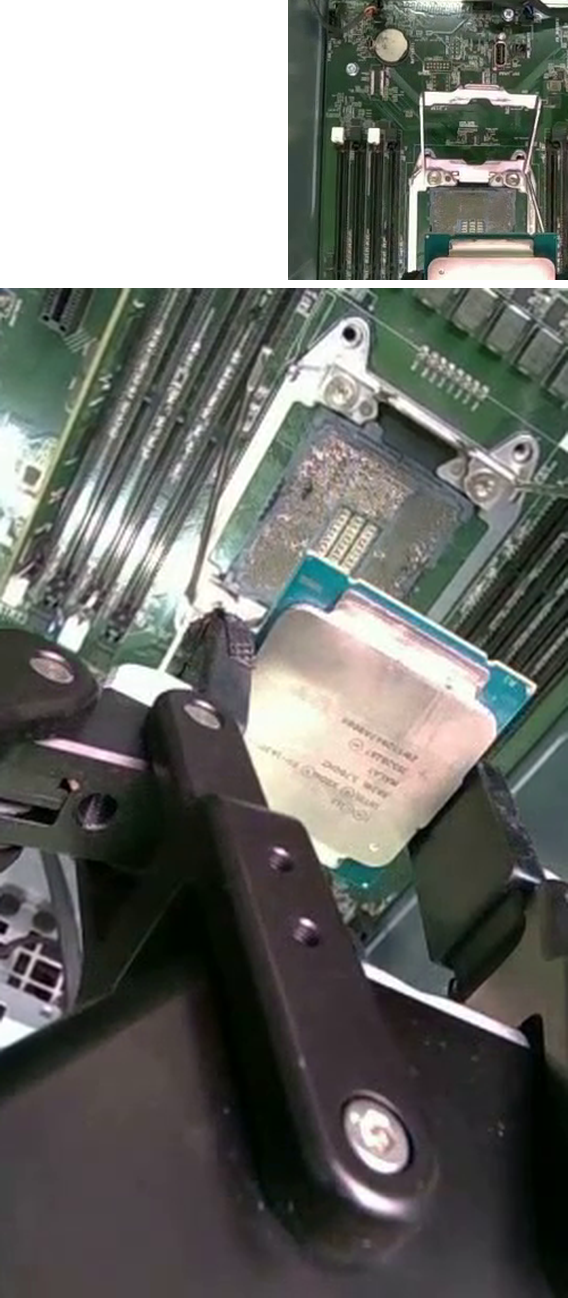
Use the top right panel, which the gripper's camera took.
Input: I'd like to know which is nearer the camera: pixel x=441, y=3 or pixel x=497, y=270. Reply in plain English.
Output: Pixel x=497, y=270 is the nearer one.
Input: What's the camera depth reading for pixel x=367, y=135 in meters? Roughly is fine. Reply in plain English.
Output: The camera is 0.26 metres from pixel x=367, y=135.
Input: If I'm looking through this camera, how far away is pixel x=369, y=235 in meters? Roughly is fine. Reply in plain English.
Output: Estimated at 0.28 metres.
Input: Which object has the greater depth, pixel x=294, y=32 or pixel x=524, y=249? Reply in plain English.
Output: Pixel x=294, y=32 is further.
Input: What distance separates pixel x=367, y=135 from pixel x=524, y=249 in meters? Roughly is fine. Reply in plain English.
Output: The distance is about 0.14 metres.
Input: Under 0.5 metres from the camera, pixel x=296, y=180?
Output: Yes.
